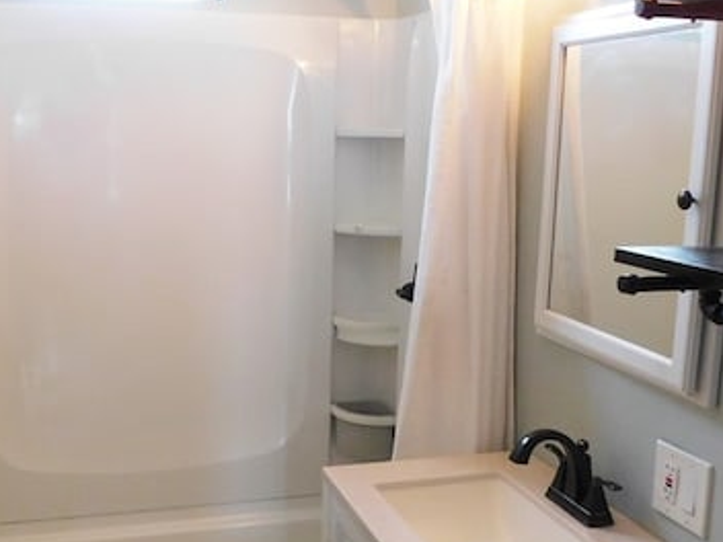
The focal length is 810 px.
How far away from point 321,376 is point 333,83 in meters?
0.95

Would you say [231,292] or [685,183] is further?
[231,292]

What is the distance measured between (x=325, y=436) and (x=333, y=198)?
0.79m

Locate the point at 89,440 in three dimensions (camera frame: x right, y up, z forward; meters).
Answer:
(-0.85, -0.53, 2.47)

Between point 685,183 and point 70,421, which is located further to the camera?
point 70,421

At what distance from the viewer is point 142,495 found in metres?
2.54

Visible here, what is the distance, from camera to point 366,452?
2710 millimetres

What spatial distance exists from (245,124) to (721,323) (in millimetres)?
1641

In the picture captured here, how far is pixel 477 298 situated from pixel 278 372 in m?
0.95

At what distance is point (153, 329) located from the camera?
2495 mm

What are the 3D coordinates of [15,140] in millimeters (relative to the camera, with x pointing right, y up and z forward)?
(-1002, 378, 2278)

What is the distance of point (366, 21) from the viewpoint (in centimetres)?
259

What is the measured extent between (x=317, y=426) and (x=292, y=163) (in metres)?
0.87

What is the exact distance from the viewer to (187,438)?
101 inches

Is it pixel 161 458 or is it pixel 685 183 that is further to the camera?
pixel 161 458

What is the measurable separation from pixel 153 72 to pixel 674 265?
5.65 ft

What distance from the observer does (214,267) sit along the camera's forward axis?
2.53 metres

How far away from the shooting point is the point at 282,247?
2597mm

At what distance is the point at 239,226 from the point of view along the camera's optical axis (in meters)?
2.54

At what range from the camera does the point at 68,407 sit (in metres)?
2.43

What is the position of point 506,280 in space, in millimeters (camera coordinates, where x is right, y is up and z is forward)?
(331, -22, 1928)
